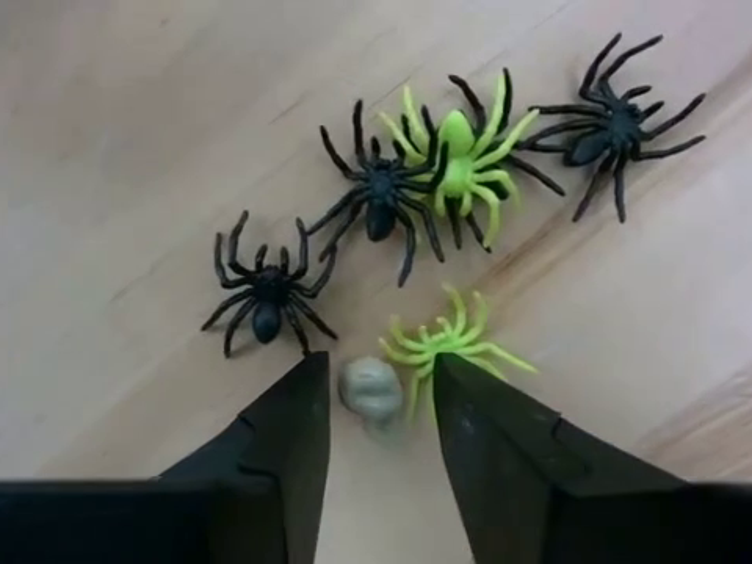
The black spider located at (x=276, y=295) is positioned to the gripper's left.
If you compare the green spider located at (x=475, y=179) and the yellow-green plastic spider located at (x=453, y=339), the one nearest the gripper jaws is the yellow-green plastic spider.
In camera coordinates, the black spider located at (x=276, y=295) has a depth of 4 in.
